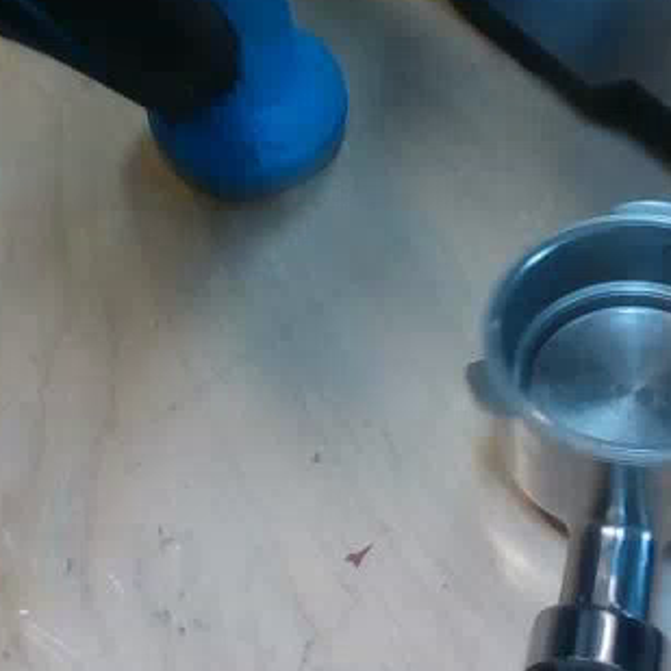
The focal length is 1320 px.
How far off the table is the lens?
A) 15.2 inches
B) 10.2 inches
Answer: B) 10.2 inches
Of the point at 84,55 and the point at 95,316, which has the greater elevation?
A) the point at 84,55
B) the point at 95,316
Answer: A) the point at 84,55
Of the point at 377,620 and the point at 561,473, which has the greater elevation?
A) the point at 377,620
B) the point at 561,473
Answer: B) the point at 561,473
